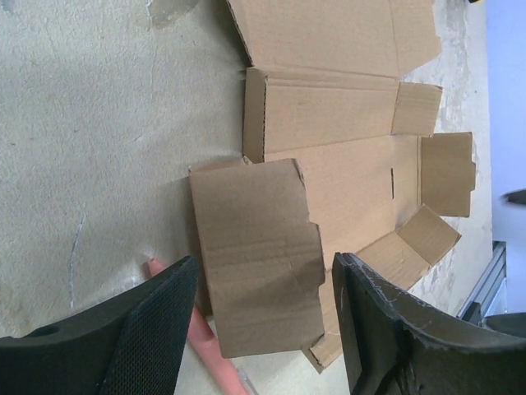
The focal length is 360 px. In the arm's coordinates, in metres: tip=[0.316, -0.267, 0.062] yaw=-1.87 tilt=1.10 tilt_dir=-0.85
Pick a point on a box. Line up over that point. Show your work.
Box: pixel (340, 123)
Where the gripper would land: (255, 255)
Gap right in the picture ≈ 0.119 m
Gap up in the picture ≈ 0.085 m
Picture right, in the arm's axes = (cos(yaw), sin(yaw)) = (cos(-1.87), sin(-1.87)) = (-0.295, -0.956)
Picture up, in the arm's axes = (-sin(yaw), cos(yaw)) = (0.956, -0.295)
Move = gap right * picture right + gap up * picture up = 0.119 * (-0.295, -0.956) + 0.085 * (0.956, -0.295) = (0.046, -0.139) m
New position = tip + move = (0.316, -0.267) + (0.046, -0.139) = (0.362, -0.406) m
Length of the move = sqrt(0.046^2 + (-0.139)^2) = 0.146 m
Lined up already (within 0.02 m)? 0.146 >= 0.02, so no
